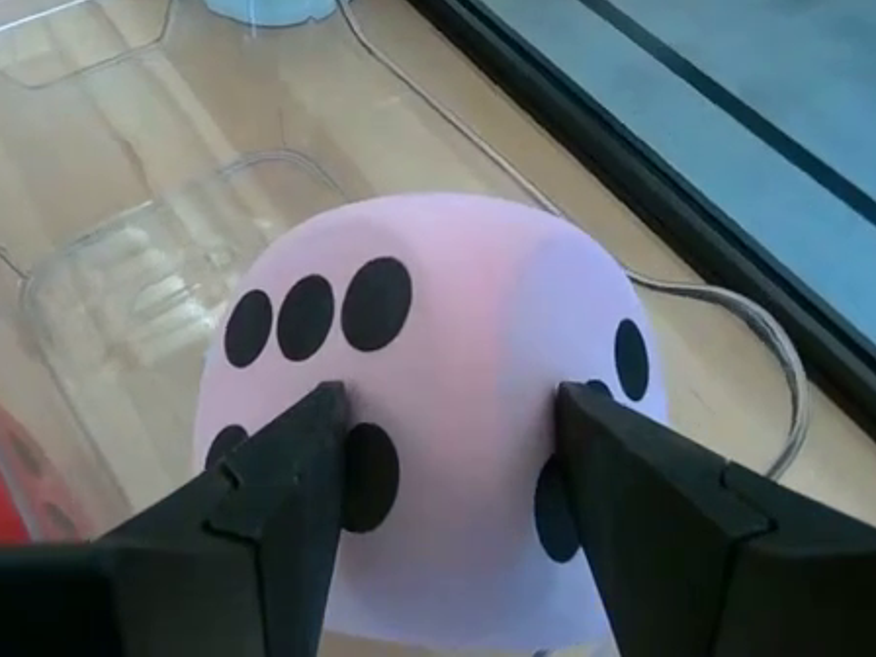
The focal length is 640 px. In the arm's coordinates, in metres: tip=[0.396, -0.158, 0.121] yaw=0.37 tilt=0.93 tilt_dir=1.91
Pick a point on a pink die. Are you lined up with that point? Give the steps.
Pink die: at (423, 376)
Going straight down, the gripper lands at: (460, 410)
Offset right in the picture ≈ -0.008 m
Offset up in the picture ≈ 0.000 m
Picture right, in the arm's axes = (cos(yaw), sin(yaw)) = (cos(0.37), sin(0.37)) = (0.932, 0.362)
Picture up, in the arm's axes = (-sin(yaw), cos(yaw)) = (-0.362, 0.932)
Move = offset right × picture right + offset up × picture up = -0.008 × (0.932, 0.362) + 0.000 × (-0.362, 0.932) = (-0.007, -0.003) m
Target = tip + move = (0.396, -0.158) + (-0.007, -0.003) = (0.389, -0.161) m
Distance to move = √((-0.007)² + (-0.003)²) = 0.008 m
Lined up (within 0.02 m)? 0.008 < 0.02, so yes
